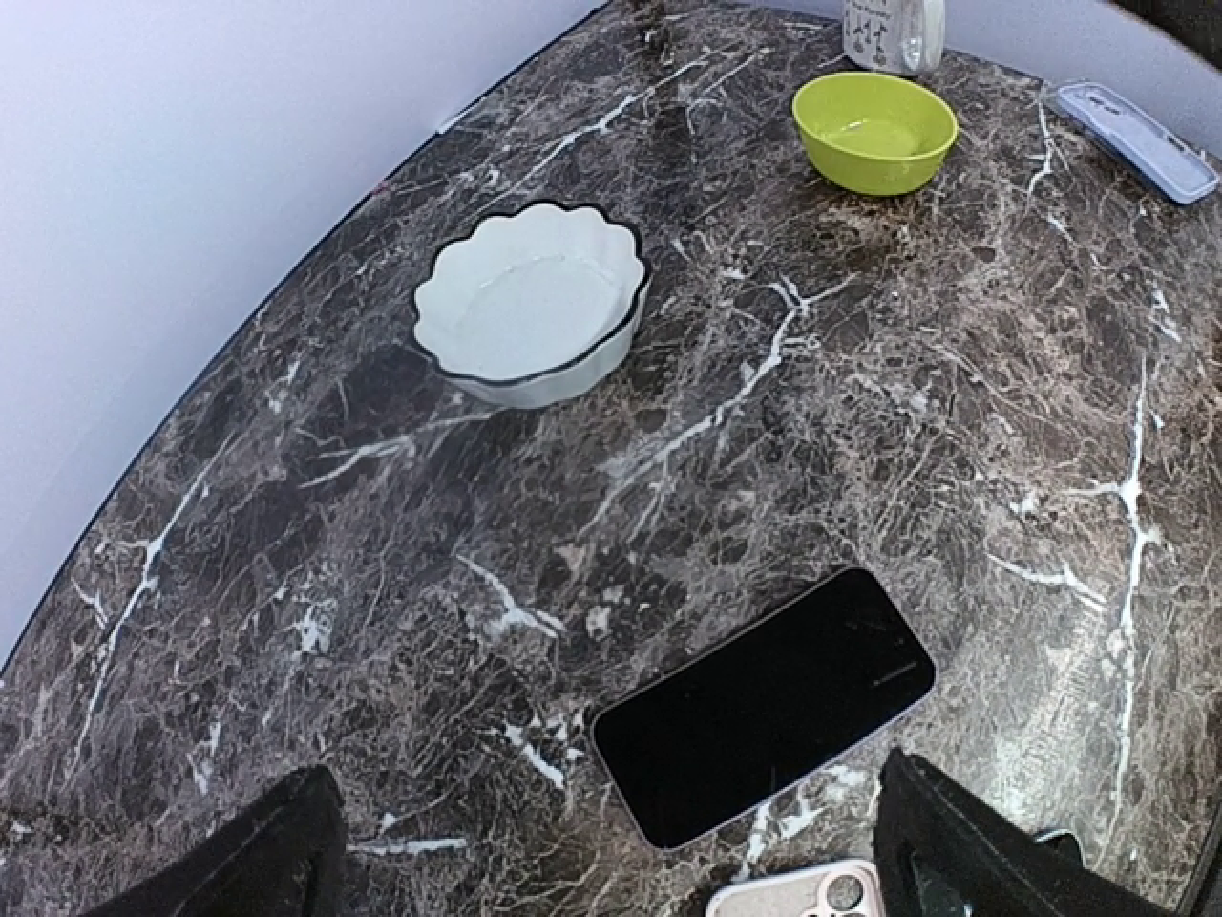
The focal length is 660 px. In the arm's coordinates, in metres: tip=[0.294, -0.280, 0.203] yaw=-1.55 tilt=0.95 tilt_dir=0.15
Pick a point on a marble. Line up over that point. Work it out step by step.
Marble: at (917, 383)
Where the gripper would land: (686, 805)
Error right in the image ≈ 0.140 m
Error up in the image ≈ 0.199 m
Image right, in the arm's axes = (cos(yaw), sin(yaw)) = (cos(-1.55), sin(-1.55)) = (0.021, -1.000)
Image up, in the arm's axes = (-sin(yaw), cos(yaw)) = (1.000, 0.021)
Move = error right × image right + error up × image up = 0.140 × (0.021, -1.000) + 0.199 × (1.000, 0.021) = (0.202, -0.136) m
New position = tip + move = (0.294, -0.280) + (0.202, -0.136) = (0.496, -0.416) m
Length of the move = √(0.202² + (-0.136)²) = 0.244 m
Lined up before the move (within 0.02 m)? 0.244 ≥ 0.02, so no
